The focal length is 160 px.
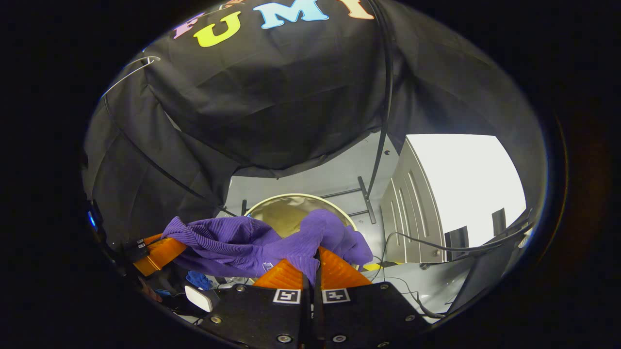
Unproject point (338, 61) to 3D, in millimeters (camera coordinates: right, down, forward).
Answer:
(132, -663, 566)

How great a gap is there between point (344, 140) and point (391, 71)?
25.63 inches

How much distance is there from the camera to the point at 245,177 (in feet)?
3.295

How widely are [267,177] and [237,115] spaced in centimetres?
46.3

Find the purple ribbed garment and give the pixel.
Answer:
(233, 240)

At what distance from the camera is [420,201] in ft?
0.967

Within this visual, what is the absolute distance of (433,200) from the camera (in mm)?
238

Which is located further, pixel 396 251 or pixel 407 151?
pixel 396 251

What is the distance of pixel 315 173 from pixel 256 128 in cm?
43.8

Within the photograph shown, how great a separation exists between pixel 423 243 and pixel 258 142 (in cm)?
90.7

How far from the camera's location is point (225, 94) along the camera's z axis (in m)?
0.591

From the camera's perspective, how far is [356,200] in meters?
0.754

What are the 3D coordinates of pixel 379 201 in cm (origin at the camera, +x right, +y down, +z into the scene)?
(34.2, 13.7, 72.9)

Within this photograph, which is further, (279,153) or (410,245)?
(279,153)

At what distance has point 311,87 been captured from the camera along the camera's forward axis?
64.5 cm

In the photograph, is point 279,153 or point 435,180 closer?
point 435,180

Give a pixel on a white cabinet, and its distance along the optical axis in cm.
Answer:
(412, 213), 34.0 cm

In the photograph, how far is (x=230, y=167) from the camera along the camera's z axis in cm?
102.2

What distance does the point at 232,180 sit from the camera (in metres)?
1.029
